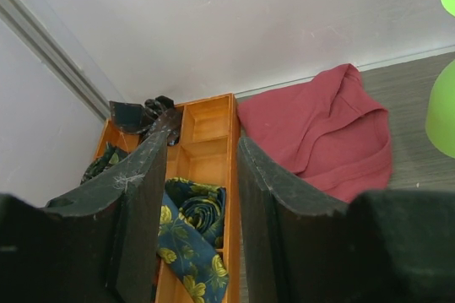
How far is the red cloth at (323,123) from the end of the gripper fingers?
Answer: about 37.4 cm
